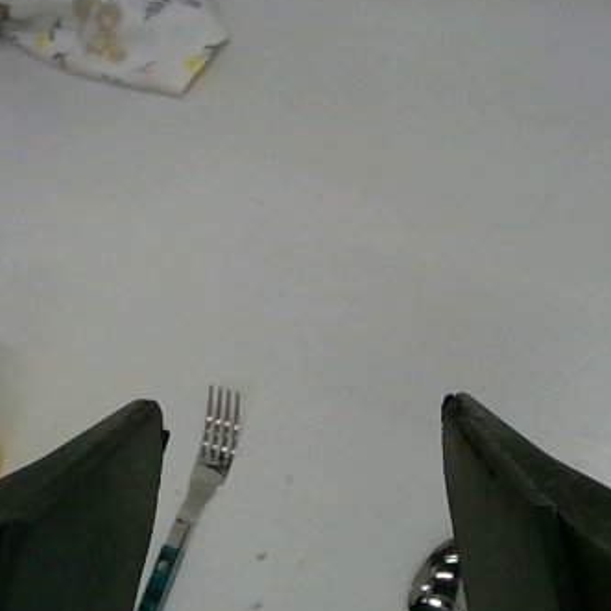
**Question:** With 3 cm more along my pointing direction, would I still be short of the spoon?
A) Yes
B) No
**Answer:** A

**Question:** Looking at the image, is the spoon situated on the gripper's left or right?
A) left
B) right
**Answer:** B

